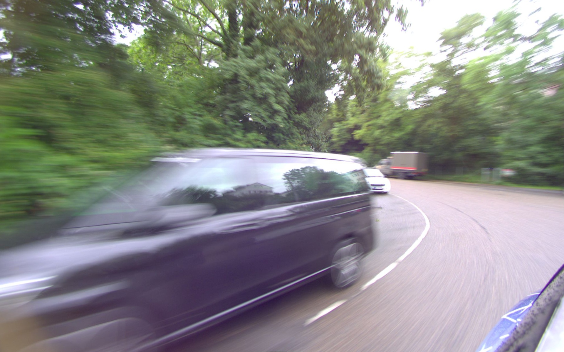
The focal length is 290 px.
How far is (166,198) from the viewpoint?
2.38m

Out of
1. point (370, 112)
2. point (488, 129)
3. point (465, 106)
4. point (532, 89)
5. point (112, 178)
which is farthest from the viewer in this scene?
point (370, 112)

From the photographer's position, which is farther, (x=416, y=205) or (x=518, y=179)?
(x=518, y=179)

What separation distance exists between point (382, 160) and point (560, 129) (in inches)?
677

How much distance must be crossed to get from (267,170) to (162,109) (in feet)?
31.5

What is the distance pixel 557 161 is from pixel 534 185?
21.9 feet

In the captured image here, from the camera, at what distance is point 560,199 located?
15.1 metres

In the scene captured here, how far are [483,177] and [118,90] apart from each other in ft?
113

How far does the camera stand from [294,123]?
13741 mm

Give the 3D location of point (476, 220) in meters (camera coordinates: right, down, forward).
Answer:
(6.22, 1.44, 9.15)

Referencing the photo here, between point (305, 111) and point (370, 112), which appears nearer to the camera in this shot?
point (305, 111)

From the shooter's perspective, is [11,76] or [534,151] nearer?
[11,76]

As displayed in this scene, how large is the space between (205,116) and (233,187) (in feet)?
28.4

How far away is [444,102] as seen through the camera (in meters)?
30.2

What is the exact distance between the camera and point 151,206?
13.0 ft

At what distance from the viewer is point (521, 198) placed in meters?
15.6

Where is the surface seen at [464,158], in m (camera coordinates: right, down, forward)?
(23.38, -1.66, 36.62)

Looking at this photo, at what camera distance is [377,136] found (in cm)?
4031

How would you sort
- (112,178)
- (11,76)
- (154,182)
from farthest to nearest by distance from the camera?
(11,76)
(112,178)
(154,182)

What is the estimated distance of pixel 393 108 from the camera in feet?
114

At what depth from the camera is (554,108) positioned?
76.9ft

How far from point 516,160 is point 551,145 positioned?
598 centimetres

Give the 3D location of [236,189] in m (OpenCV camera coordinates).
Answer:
(-0.43, 0.17, 3.00)
